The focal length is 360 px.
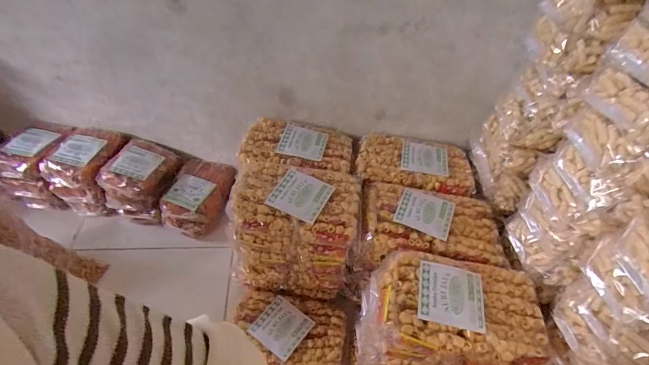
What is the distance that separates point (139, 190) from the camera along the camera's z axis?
89.3cm

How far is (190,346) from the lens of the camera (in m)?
0.243

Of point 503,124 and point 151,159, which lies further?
point 151,159

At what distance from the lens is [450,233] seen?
68.2cm

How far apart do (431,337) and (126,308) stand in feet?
1.488

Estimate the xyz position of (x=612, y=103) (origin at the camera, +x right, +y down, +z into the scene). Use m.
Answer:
(0.391, -0.107, 0.492)

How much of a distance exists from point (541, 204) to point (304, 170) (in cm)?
43.1

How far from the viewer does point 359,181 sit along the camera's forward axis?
2.431 feet

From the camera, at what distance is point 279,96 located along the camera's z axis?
867 millimetres

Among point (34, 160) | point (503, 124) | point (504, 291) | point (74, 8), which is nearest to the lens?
point (504, 291)

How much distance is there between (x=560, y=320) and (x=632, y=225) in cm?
18.8

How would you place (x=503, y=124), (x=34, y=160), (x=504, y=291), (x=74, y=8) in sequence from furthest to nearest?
(x=34, y=160)
(x=74, y=8)
(x=503, y=124)
(x=504, y=291)

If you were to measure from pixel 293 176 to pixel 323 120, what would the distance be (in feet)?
0.740

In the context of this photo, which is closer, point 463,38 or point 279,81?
point 463,38

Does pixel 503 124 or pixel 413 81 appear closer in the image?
pixel 503 124

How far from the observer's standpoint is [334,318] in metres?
0.776

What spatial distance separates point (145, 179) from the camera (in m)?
0.902

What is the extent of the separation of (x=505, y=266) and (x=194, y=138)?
0.802 metres

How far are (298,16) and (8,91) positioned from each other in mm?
838

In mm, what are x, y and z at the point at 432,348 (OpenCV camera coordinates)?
(161, 248, 542)

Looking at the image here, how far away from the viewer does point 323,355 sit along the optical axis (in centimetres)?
71.9

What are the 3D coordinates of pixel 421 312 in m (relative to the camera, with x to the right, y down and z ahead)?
(0.148, 0.198, 0.555)

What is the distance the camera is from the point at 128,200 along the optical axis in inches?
35.84
